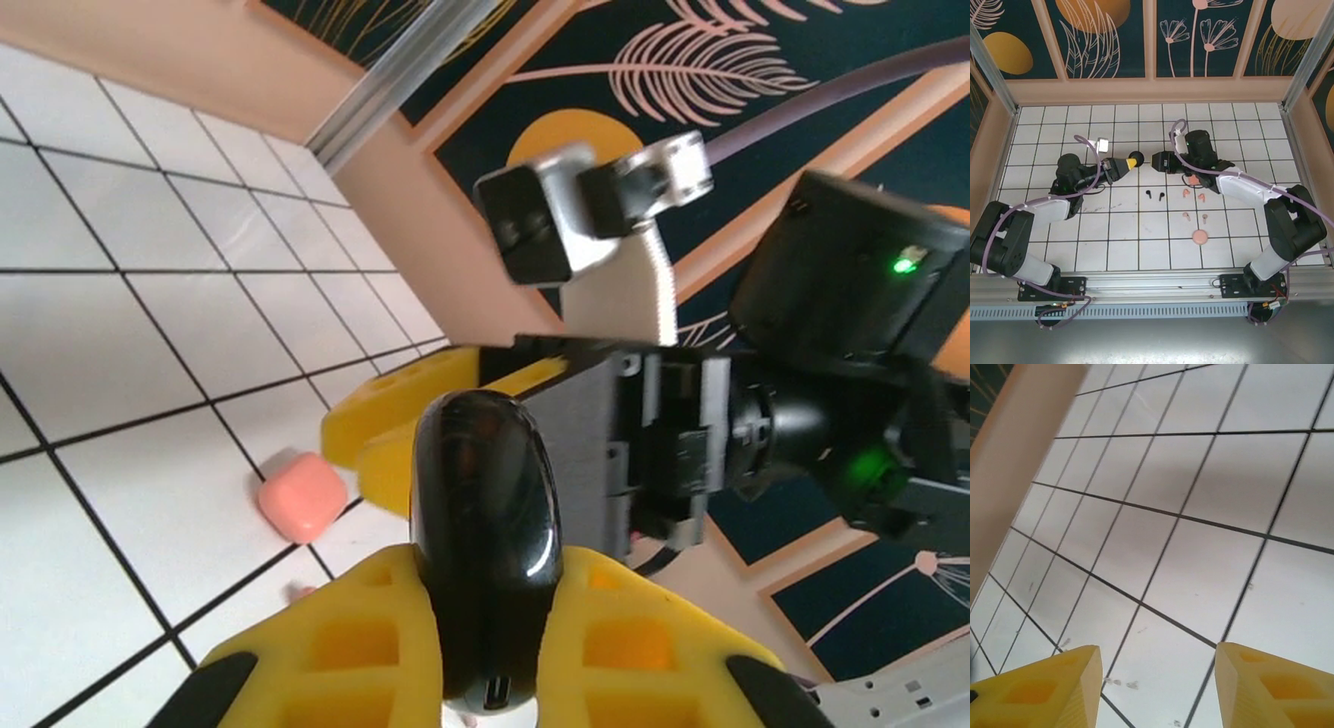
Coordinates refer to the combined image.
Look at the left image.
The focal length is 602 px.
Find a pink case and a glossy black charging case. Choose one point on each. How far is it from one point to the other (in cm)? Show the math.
Pink case: at (301, 494), depth ≈ 34.3 cm
Glossy black charging case: at (485, 531), depth ≈ 7.6 cm
Offset in the image plane ≈ 11.7 cm
Depth offset = 34.3 − 7.6 = 26.7 cm
Distance = √(offset in the image plane² + depth offset²) = √(11.7² + 26.7²) = 29.2 cm
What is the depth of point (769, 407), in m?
0.220
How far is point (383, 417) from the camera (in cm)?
19.8
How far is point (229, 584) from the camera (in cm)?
29.6
